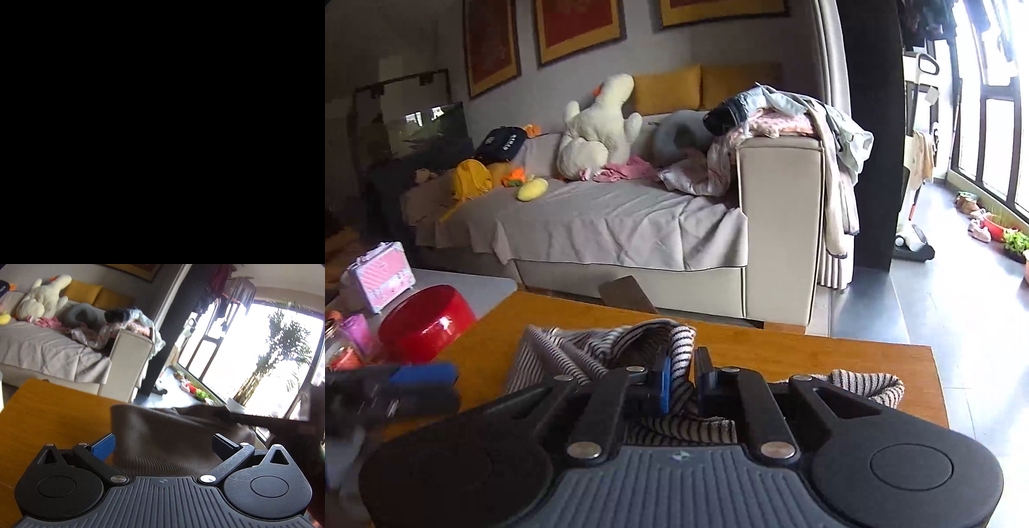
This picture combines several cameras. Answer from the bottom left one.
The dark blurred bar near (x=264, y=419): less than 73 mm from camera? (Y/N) N
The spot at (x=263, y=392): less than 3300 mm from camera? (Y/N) Y
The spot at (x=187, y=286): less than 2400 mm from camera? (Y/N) Y
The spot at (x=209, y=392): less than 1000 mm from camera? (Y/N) N
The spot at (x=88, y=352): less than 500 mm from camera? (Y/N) N
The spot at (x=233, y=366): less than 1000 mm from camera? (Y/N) N
